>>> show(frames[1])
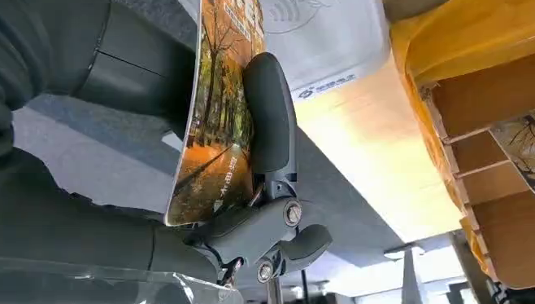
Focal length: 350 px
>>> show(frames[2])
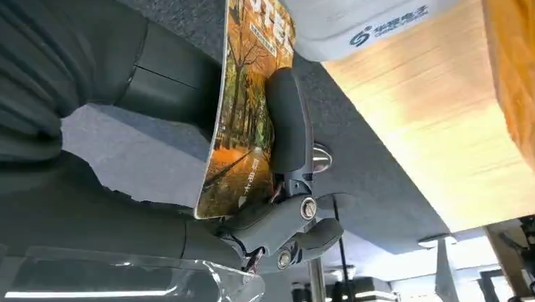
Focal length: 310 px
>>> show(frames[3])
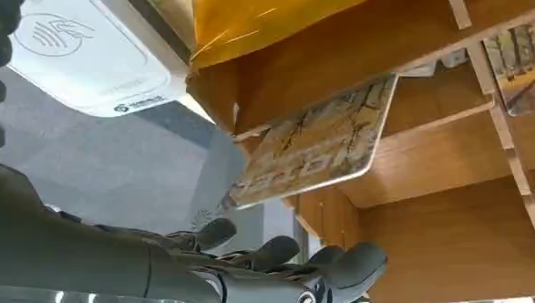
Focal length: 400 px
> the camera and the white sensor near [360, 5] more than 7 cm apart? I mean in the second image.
Yes.
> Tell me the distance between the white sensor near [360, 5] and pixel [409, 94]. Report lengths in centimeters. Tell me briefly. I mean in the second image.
Measured in 3D, the distance from the white sensor near [360, 5] to pixel [409, 94] is 11.3 cm.
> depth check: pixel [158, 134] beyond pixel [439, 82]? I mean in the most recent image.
Yes.
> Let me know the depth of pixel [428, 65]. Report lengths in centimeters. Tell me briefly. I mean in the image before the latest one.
The camera sees pixel [428, 65] at a depth of 20.4 cm.
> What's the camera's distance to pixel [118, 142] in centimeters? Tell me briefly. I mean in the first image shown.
Pixel [118, 142] is at a depth of 151.4 cm.
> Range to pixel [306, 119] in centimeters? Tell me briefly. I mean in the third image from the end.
Pixel [306, 119] sits 29.8 cm from the camera.
